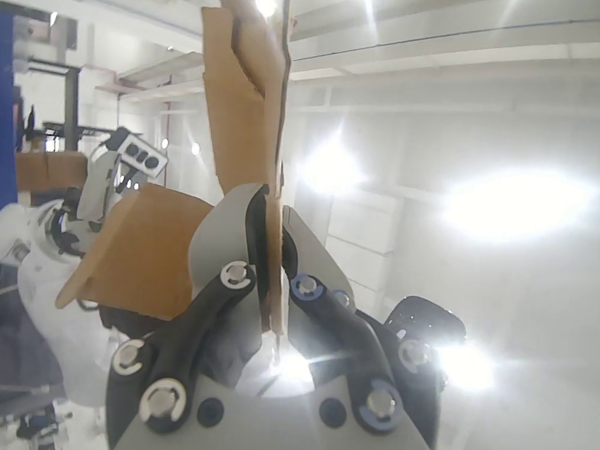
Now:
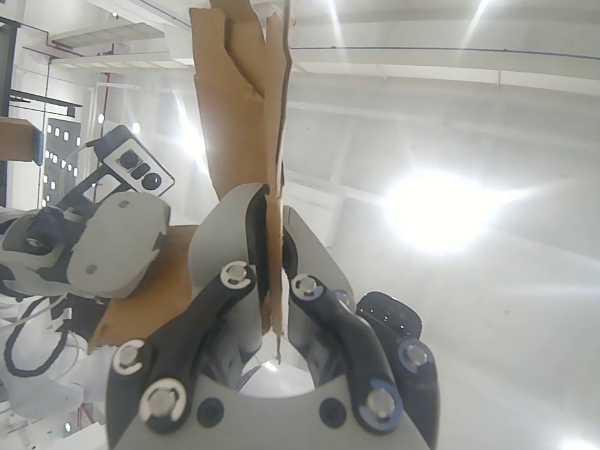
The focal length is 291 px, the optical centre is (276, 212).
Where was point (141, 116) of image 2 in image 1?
[199, 137]
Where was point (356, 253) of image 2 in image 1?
[421, 258]
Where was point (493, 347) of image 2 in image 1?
[588, 359]
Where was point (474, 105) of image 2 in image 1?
[544, 85]
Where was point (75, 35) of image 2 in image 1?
[137, 71]
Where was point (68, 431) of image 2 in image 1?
hidden
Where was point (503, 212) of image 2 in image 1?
[591, 202]
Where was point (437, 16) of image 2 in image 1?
out of view
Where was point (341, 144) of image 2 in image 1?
[395, 143]
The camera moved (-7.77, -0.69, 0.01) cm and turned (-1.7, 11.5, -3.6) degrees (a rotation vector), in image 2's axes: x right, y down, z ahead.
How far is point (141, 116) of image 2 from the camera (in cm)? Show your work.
In image 1: (199, 137)
Lens distortion: small
With the camera's turn undone = (199, 137) rotated by (1.7, -11.5, 3.6) degrees = (137, 114)
Parallax in x = 137 - 141 = -4 px, too small to triangulate
Depth ≈ 678.4 cm
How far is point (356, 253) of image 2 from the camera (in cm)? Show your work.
In image 1: (421, 258)
Lens distortion: small
With the camera's turn undone = (421, 258) rotated by (1.7, -11.5, 3.6) degrees = (351, 253)
Parallax in x = 351 - 356 = -5 px, too small to triangulate
Depth ≈ 563.1 cm
